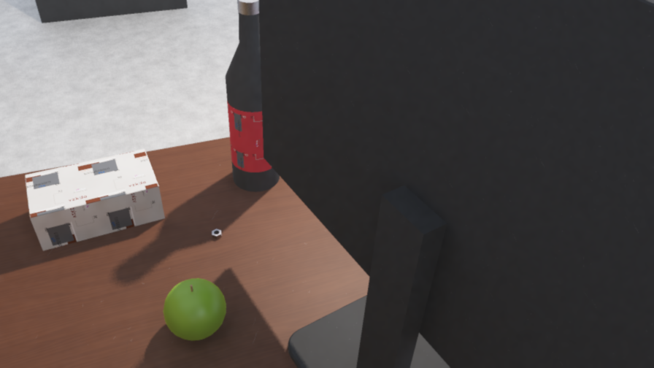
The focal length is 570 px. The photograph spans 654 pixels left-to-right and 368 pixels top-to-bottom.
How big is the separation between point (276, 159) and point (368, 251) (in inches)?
7.84

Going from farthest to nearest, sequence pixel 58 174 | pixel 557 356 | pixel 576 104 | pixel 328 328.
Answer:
pixel 58 174
pixel 328 328
pixel 557 356
pixel 576 104

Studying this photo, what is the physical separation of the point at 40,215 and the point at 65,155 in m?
1.390

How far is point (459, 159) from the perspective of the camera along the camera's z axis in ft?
1.388

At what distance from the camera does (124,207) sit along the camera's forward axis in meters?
0.800

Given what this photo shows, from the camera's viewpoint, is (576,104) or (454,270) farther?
(454,270)

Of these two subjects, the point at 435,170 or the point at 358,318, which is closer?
the point at 435,170

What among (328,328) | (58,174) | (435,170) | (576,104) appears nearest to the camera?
(576,104)

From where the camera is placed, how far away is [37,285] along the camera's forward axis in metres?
0.740

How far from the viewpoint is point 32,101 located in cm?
226.7

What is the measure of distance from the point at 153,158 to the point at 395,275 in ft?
1.907

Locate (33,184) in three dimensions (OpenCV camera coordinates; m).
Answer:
(-0.412, 0.001, 0.793)

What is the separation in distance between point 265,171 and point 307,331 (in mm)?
282

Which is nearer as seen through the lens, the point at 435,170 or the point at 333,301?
the point at 435,170

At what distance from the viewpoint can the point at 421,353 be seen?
677 millimetres

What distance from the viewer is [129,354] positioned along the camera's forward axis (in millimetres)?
669

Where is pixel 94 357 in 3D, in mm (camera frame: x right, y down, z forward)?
(-273, 203, 664)

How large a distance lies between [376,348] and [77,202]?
455mm

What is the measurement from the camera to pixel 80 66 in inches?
98.06

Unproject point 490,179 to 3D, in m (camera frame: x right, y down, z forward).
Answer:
(0.116, -0.003, 0.401)

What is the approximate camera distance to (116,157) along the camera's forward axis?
84.7 centimetres

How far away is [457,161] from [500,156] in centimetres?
4.4

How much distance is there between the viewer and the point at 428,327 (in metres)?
0.541
